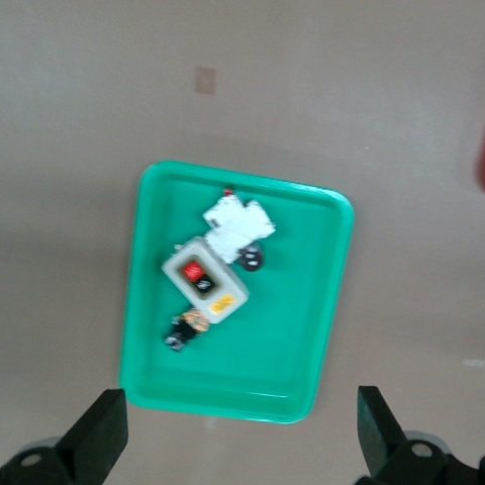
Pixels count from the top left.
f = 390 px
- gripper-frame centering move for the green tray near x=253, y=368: 0.5 inches left, 5.6 inches down
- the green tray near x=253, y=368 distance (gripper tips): 15.8 inches
